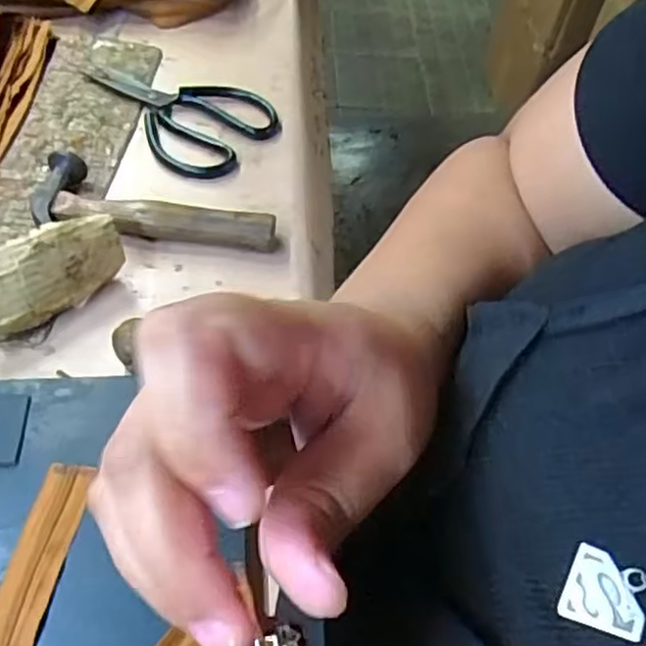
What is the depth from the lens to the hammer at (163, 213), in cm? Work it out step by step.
Edges: (35, 187), (276, 218)
True size parallel to the image plane ~ 20.2 cm
Size in the image = sqrt((276 - 35)**2 + (218 - 187)**2) = 243 px
Focal length ~ 670 px
Distance = focal length * true size / size in the image = 670 * 20.2 / 243 = 55.7 cm
